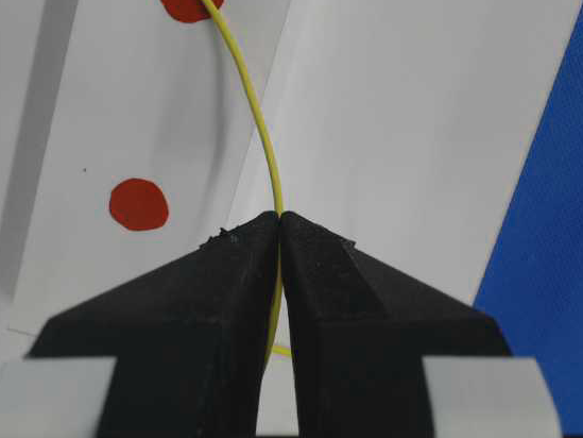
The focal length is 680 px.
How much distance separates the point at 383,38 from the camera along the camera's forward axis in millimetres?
204

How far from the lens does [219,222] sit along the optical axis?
19.3cm

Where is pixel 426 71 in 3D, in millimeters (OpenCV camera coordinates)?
(41, -45, 208)

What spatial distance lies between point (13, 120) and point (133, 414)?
156mm

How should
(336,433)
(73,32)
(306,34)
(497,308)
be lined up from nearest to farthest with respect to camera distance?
(336,433) < (73,32) < (306,34) < (497,308)

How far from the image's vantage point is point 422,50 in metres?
0.206

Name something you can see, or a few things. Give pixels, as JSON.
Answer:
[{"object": "solder", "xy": [259, 124]}]

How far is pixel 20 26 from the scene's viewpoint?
0.623 ft

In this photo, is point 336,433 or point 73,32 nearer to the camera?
point 336,433

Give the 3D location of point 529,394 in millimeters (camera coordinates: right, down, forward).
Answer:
(24, 17, 68)

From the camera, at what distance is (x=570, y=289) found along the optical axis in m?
0.238

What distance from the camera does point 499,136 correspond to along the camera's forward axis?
8.51 inches

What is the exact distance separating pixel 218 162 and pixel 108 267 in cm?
4.4

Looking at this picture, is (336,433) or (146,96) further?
(146,96)

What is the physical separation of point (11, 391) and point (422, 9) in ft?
0.565

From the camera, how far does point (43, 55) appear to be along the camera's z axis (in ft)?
0.632

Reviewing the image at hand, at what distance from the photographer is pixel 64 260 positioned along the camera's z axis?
192 millimetres

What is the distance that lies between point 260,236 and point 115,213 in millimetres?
70
